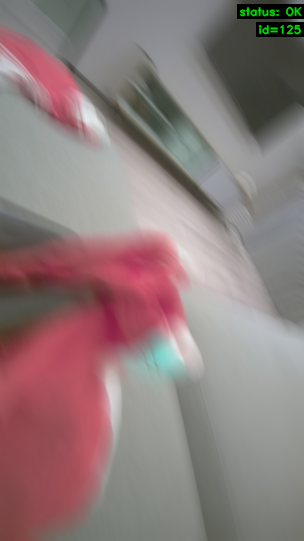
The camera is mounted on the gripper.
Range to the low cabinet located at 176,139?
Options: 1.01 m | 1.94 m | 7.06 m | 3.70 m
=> 1.94 m
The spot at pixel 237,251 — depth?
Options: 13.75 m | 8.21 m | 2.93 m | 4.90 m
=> 2.93 m
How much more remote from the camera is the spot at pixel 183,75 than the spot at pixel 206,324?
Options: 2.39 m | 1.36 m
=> 1.36 m
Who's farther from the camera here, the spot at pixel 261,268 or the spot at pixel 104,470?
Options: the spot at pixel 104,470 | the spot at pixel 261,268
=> the spot at pixel 261,268
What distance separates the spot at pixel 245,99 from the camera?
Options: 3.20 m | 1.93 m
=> 1.93 m
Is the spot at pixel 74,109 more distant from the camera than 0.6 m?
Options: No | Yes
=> No
